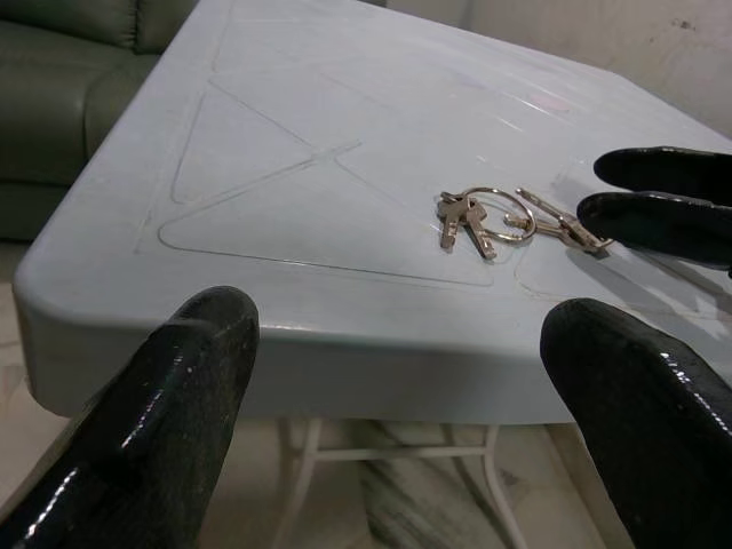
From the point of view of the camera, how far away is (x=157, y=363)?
0.220 ft

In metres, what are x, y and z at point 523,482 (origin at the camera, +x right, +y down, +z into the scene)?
(0.321, 0.442, 0.981)

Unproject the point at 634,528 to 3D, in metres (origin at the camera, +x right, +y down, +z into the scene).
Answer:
(0.040, 0.039, 0.071)

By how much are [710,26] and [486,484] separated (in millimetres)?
971

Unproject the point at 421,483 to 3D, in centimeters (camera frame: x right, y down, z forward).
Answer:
(9.9, 41.6, 91.8)

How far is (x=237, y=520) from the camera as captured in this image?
0.79m

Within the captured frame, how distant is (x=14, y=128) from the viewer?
838 millimetres

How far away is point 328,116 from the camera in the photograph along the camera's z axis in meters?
0.31

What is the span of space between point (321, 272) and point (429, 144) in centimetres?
17.7

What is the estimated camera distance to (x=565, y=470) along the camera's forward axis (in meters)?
1.03

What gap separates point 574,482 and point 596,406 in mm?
1110

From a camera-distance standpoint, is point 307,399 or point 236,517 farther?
point 236,517

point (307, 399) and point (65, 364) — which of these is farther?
point (307, 399)

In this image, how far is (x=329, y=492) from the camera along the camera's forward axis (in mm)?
860

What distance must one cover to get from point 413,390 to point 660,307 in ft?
0.46

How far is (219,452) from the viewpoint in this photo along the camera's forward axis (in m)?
0.08

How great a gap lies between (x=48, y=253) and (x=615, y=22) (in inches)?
49.07

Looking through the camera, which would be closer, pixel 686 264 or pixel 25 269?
pixel 25 269

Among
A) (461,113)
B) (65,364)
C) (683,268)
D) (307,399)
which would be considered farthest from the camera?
(461,113)

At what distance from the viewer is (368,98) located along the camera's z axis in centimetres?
36.4

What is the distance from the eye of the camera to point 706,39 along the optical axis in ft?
2.84

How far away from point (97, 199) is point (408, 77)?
0.36 meters

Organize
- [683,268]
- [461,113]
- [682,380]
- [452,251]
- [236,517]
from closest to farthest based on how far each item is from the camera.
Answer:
1. [682,380]
2. [452,251]
3. [683,268]
4. [461,113]
5. [236,517]
